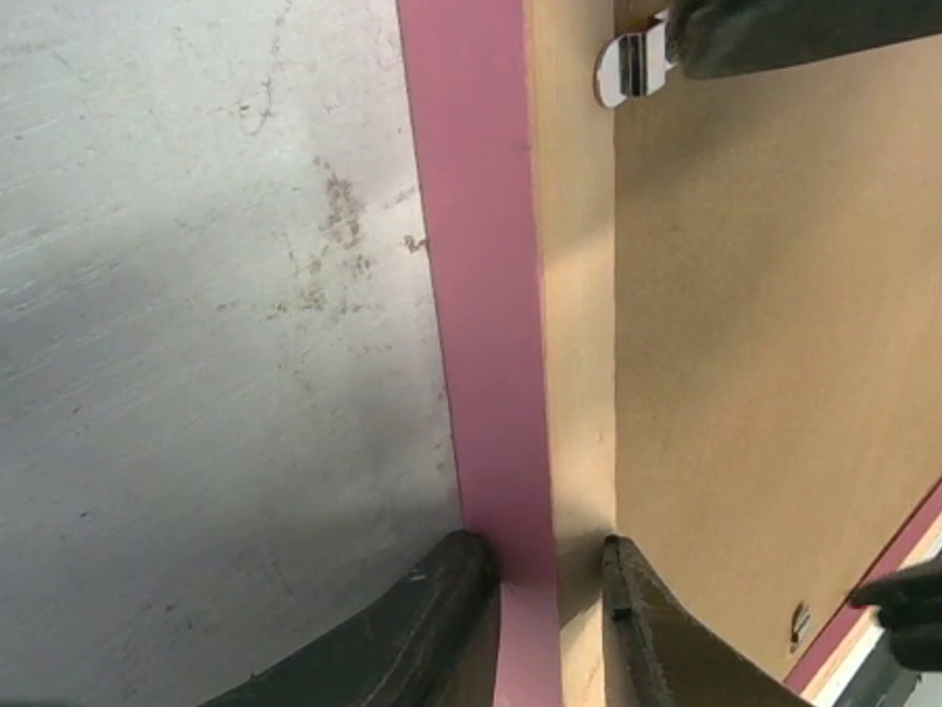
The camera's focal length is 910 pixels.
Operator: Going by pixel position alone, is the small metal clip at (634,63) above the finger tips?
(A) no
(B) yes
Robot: B
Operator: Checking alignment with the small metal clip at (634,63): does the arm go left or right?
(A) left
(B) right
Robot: B
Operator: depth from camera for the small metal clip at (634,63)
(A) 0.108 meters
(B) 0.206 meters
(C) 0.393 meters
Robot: A
